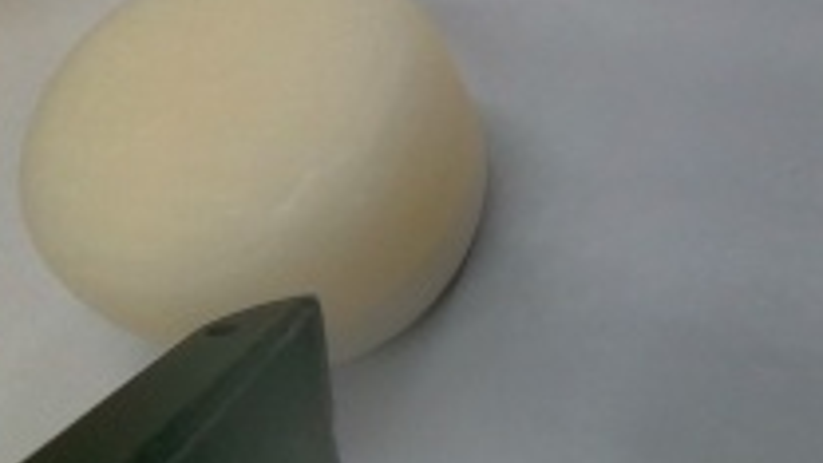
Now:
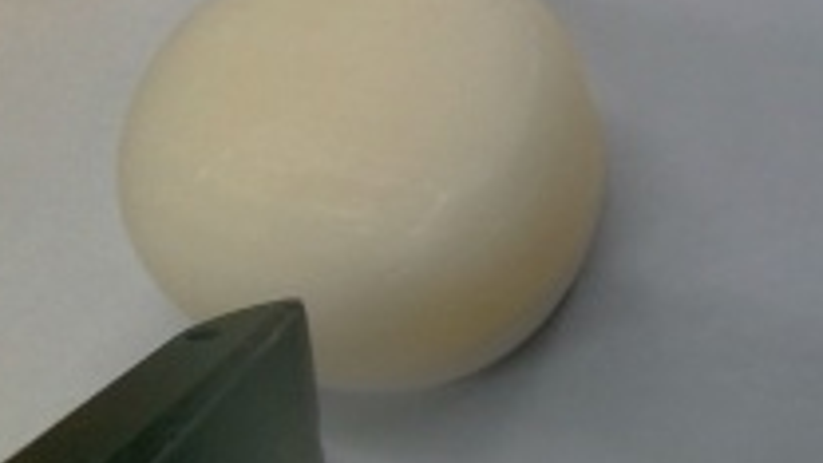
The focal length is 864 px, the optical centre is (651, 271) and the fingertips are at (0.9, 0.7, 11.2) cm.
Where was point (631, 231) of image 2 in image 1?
[519, 218]
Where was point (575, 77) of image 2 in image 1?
[446, 70]
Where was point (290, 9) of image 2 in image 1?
[179, 20]
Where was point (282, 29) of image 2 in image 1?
[171, 38]
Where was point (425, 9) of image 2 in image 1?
[300, 12]
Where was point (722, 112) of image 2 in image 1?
[607, 106]
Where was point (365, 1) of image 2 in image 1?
[247, 8]
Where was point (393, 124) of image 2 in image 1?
[267, 116]
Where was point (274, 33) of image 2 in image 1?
[164, 42]
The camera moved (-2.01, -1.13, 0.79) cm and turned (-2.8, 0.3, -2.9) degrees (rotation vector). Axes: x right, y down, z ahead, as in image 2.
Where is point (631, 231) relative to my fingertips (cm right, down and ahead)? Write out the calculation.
Match in image 1: (519, 218)
Lens distortion: small
Corrected for the turn = (519, 218) rotated by (2.8, -0.3, 2.9) degrees = (518, 169)
Parallax in x = 518 - 631 = -113 px
Pixels from centre = 518 - 651 = -133 px
Depth = (focal length * move right - pixels from centre * move ahead) / parallax = (864 * (-2.01) - (-133) * 0.79) / (-113) = (-1736.64 - (-105.07)) / (-113) = -1631.57 / (-113) = 14.4 cm
Right of the camera = (x - centre x) * depth / focal length = (631 - 651) * 14.4 / 864 = -0.3 cm
Down from the camera = (y - centre y) * depth / focal length = (231 - 271) * 14.4 / 864 = -0.7 cm
From the fingertips = (right, down, depth) - fingertips = (-0.3, -0.7, 14.4) - (0.9, 0.7, 11.2) = (-1.2, -1.4, 3.2) cm
If I closed now, would that point be between the fingertips? no
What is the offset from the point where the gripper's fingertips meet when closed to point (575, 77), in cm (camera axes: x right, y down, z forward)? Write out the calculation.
Match in image 1: (446, 70)
Lens distortion: small
Corrected for the turn = (446, 70) rotated by (2.8, -0.3, 2.9) degrees = (450, 14)
Parallax in x = 450 - 575 = -125 px
Pixels from centre = 450 - 651 = -201 px
Depth = (focal length * move right - pixels from centre * move ahead) / parallax = (864 * (-2.01) - (-201) * 0.79) / (-125) = (-1736.64 - (-158.79)) / (-125) = -1577.85 / (-125) = 12.6 cm
Right of the camera = (x - centre x) * depth / focal length = (575 - 651) * 12.6 / 864 = -1.1 cm
Down from the camera = (y - centre y) * depth / focal length = (77 - 271) * 12.6 / 864 = -2.8 cm
From the fingertips = (right, down, depth) - fingertips = (-1.1, -2.8, 12.6) - (0.9, 0.7, 11.2) = (-2.0, -3.5, 1.4) cm
If I closed now, would that point be between the fingertips? no
